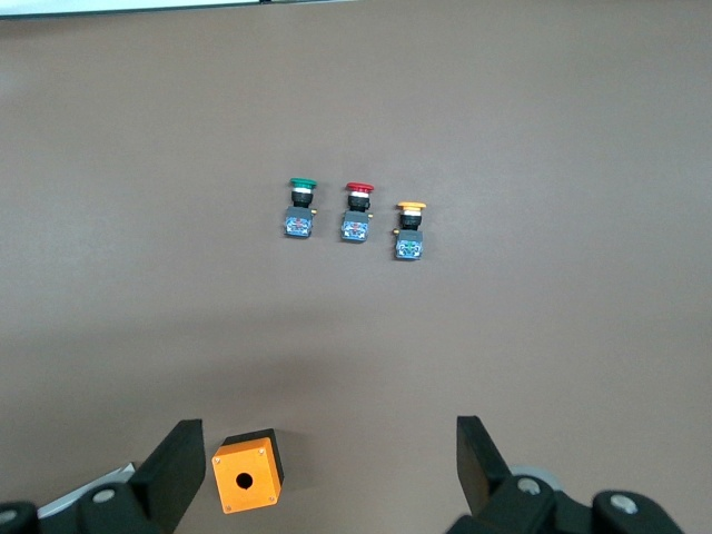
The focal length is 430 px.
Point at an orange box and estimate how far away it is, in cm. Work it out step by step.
Position in the image: (246, 462)
Edge pixels: (241, 435), (255, 507)
Size in pixels = √((255 − 241)² + (507 − 435)²) = 73 px
Real size ≈ 9.5 cm
Depth = focal length × real size ÷ size in pixels = 430 × 9.5 ÷ 73 = 56.0 cm
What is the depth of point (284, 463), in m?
0.626
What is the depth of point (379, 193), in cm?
61.0
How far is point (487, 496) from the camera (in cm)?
11.3
